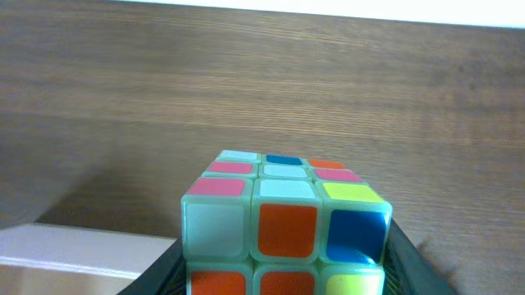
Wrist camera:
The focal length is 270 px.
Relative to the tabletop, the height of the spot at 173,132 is 0.000 metres.
